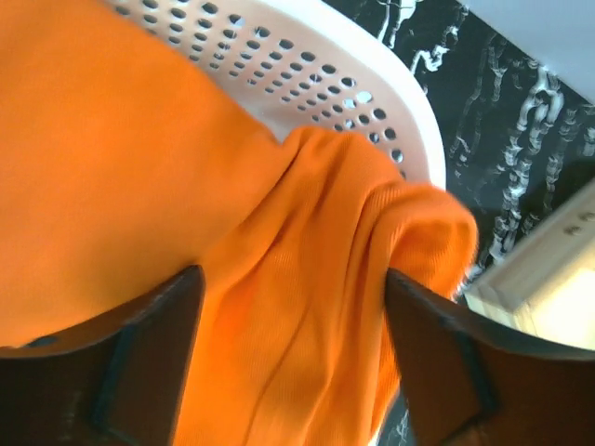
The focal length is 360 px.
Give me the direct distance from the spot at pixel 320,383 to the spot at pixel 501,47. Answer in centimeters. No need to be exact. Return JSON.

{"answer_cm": 30}

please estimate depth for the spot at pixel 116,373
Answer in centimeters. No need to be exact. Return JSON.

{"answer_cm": 8}

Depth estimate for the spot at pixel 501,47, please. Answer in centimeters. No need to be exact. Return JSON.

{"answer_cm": 29}

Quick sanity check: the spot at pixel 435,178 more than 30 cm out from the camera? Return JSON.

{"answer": false}

